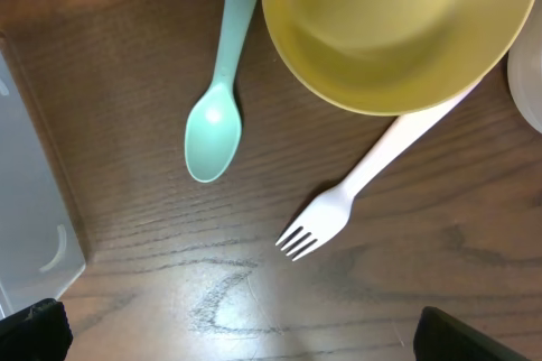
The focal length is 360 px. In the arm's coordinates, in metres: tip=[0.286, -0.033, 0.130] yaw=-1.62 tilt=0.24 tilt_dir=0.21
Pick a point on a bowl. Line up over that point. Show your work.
Bowl: at (388, 56)
Spot straight below the gripper: (251, 210)
Error right in the image: about 0.077 m
Error up in the image: about 0.092 m
Image right, in the arm's axes = (cos(yaw), sin(yaw)) = (cos(-1.62), sin(-1.62)) = (-0.049, -0.999)
Image up, in the arm's axes = (-sin(yaw), cos(yaw)) = (0.999, -0.049)
Move = error right * image right + error up * image up = 0.077 * (-0.049, -0.999) + 0.092 * (0.999, -0.049) = (0.088, -0.081) m
Target = tip + move = (0.286, -0.033) + (0.088, -0.081) = (0.374, -0.114) m
Distance to move = sqrt(0.088^2 + (-0.081)^2) = 0.120 m
Lined up already (within 0.02 m)? 0.120 >= 0.02, so no
